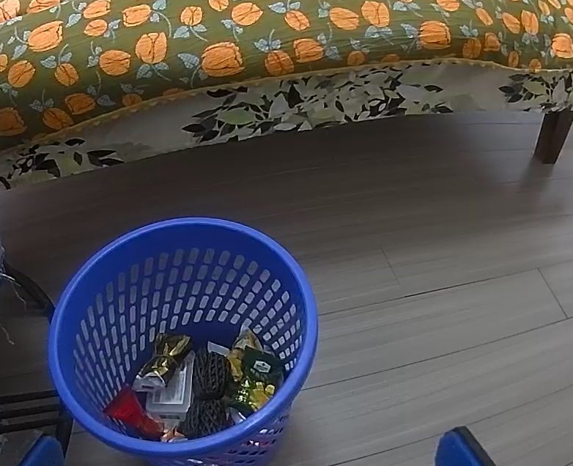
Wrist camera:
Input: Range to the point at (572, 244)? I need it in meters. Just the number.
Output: 0.804
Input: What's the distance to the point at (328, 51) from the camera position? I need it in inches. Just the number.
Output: 21.5
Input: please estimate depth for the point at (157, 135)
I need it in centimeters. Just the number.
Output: 68.7
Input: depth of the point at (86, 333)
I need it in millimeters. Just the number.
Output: 427
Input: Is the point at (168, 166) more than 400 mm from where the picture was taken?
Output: yes
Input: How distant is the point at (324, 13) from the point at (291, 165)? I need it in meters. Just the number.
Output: 0.418
